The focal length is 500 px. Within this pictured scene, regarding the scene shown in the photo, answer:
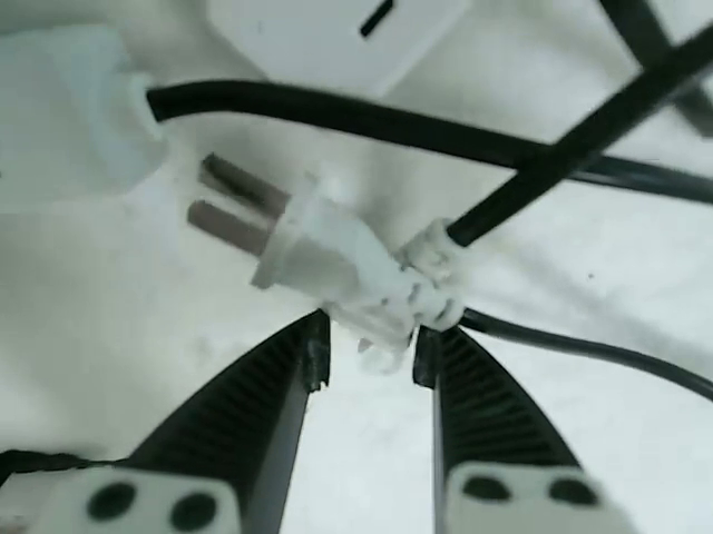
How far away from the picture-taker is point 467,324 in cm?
12.0

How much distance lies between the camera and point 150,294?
0.14 metres

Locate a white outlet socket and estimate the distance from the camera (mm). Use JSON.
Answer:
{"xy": [335, 27], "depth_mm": 76}

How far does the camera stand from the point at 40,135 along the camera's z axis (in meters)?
0.09

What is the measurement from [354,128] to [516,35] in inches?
1.38

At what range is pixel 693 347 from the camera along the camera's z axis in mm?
125

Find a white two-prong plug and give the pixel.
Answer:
[329, 261]

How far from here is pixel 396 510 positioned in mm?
179

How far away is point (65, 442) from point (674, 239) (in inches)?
7.85

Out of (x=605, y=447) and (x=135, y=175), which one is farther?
(x=605, y=447)

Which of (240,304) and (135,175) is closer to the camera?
(135,175)

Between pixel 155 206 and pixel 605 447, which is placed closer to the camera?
pixel 155 206

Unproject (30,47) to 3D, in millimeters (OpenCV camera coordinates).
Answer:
(-56, -37, 83)

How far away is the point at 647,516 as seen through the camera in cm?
16.5

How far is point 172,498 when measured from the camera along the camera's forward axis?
0.230 feet

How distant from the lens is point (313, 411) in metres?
0.15

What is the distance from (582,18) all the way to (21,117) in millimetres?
100

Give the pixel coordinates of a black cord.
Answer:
[557, 150]

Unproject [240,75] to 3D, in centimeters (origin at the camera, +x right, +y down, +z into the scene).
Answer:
(-2.5, -3.9, 10.1)

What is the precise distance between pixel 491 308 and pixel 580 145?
5.6 centimetres
